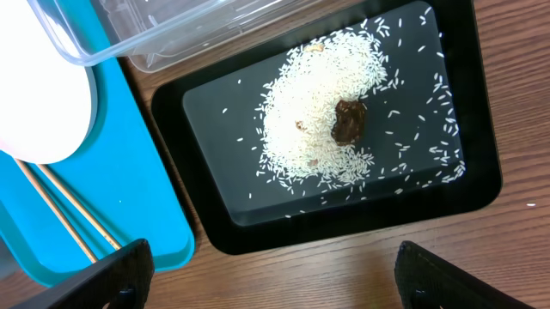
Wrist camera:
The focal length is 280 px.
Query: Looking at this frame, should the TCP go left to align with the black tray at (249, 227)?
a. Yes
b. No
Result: a. Yes
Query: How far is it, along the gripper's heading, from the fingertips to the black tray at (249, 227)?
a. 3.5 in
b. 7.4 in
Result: b. 7.4 in
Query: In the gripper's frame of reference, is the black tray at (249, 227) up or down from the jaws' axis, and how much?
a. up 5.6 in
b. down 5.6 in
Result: b. down 5.6 in
